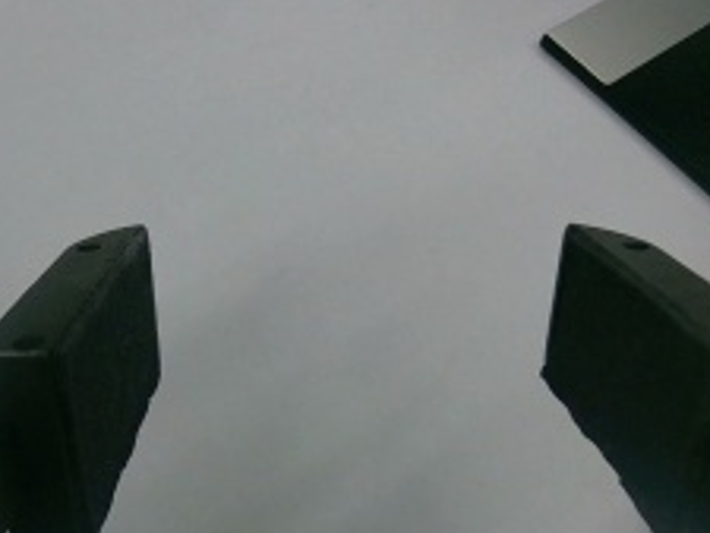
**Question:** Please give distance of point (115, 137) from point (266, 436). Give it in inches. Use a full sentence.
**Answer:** Point (115, 137) and point (266, 436) are 4.2 inches apart.

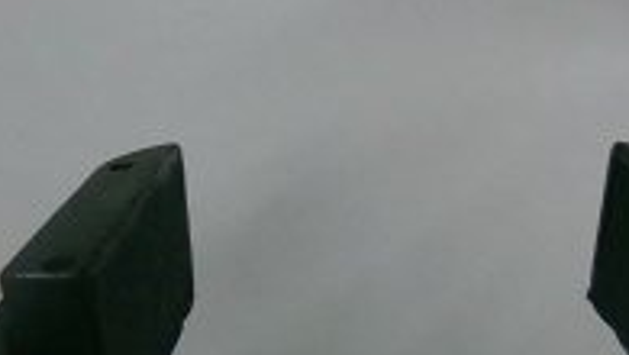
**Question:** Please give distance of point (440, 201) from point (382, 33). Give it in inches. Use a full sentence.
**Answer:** Point (440, 201) and point (382, 33) are 2.2 inches apart.

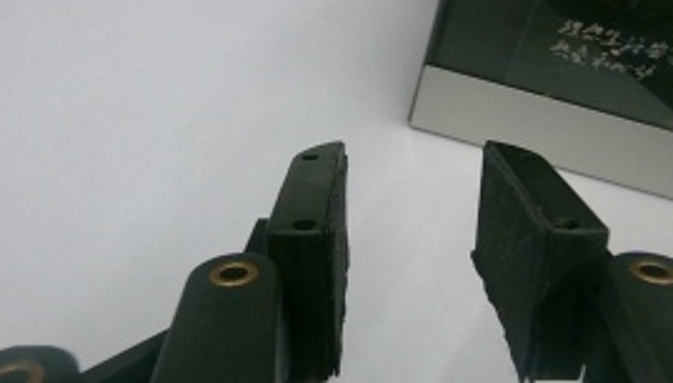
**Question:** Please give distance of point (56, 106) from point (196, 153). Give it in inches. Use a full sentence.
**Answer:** Point (56, 106) and point (196, 153) are 2.4 inches apart.

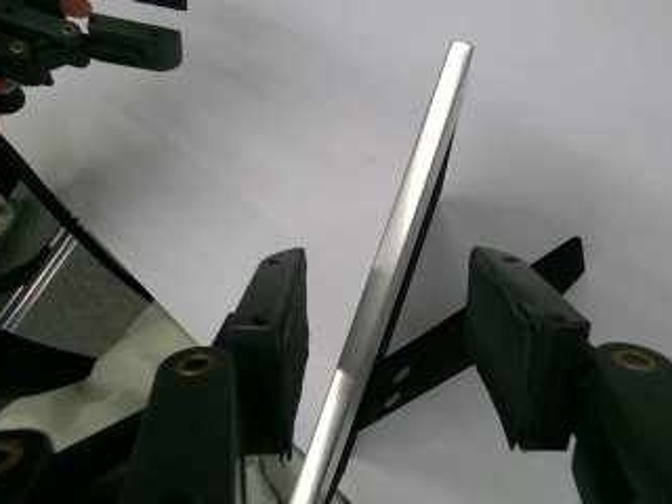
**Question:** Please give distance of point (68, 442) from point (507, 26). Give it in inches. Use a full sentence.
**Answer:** Point (68, 442) and point (507, 26) are 15.6 inches apart.

